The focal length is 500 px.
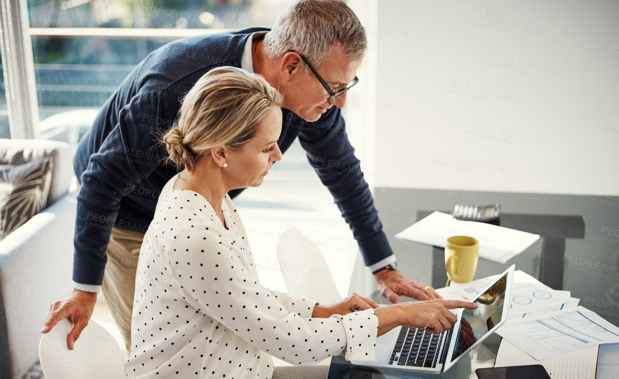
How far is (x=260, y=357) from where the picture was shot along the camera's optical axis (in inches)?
46.1

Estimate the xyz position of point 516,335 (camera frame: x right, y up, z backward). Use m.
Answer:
(0.47, -0.33, -1.15)

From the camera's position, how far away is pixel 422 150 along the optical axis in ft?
8.93

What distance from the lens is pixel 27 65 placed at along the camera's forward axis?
340 centimetres

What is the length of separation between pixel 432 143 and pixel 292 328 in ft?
6.20

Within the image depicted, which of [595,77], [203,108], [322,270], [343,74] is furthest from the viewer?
[595,77]

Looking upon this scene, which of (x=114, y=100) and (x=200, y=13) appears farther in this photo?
(x=200, y=13)

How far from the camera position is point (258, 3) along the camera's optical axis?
10.2 ft

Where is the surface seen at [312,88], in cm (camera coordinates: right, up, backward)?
(1, 27, -133)

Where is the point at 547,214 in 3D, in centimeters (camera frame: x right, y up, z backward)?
(89, -9, -187)

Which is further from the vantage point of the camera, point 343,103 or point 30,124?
point 30,124

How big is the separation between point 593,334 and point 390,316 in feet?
1.57

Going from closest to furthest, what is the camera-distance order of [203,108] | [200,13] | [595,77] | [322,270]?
[203,108]
[322,270]
[595,77]
[200,13]

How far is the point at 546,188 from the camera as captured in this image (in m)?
2.64

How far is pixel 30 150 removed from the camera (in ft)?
8.25

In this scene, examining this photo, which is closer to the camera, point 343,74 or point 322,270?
point 343,74

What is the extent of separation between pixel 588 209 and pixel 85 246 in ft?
5.75

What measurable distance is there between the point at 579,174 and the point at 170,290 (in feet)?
7.59

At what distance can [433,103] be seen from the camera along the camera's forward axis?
2652 mm

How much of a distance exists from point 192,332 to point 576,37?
2.31m

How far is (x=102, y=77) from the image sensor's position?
10.9ft

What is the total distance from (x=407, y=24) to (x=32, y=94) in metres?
2.58

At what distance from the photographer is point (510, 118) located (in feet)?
8.47
